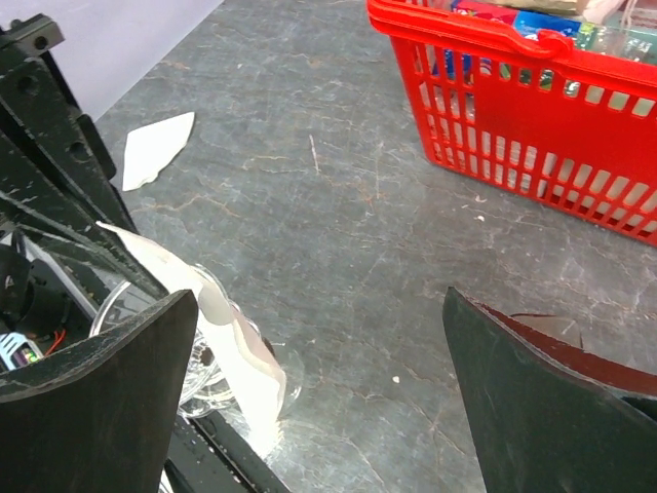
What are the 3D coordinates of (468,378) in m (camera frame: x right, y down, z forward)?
(0.040, 0.038, 0.126)

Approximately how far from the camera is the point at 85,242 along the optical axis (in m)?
0.203

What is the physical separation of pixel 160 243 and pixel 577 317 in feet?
1.645

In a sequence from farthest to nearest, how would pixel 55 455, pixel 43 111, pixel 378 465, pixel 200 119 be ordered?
pixel 200 119 > pixel 378 465 > pixel 43 111 > pixel 55 455

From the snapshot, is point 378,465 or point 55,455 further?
point 378,465

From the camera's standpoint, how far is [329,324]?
491 mm

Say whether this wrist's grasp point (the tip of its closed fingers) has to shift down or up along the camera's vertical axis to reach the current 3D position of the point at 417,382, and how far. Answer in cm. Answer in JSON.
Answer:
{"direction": "down", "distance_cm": 11.9}

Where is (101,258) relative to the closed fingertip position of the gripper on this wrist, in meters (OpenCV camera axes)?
(-0.113, -0.012, 0.074)

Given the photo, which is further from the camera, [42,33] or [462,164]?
[462,164]

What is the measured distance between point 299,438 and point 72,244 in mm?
317

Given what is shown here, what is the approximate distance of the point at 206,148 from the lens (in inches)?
25.31

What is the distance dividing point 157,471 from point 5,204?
0.508 ft

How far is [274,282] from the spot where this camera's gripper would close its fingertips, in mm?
383

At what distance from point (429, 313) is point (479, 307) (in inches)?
14.13

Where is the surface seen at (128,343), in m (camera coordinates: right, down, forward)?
(-0.044, 0.022, 0.098)

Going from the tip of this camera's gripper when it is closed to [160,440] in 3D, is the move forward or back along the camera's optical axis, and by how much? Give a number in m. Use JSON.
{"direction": "back", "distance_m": 0.033}

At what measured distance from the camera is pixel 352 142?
58.7 centimetres

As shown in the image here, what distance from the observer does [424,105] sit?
436 millimetres

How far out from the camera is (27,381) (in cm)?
7.6

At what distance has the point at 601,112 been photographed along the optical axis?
1.044 ft

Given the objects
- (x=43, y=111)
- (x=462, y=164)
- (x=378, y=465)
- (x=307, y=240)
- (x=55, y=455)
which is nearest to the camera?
(x=55, y=455)

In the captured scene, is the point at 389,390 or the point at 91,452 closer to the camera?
the point at 91,452

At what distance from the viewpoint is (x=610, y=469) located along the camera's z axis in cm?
6.5

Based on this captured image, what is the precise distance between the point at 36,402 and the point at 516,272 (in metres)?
0.468

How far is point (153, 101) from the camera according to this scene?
0.715 m

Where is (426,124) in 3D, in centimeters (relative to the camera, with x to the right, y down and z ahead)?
(10.3, -12.8, 46.6)

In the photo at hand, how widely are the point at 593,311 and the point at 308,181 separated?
35.4 centimetres
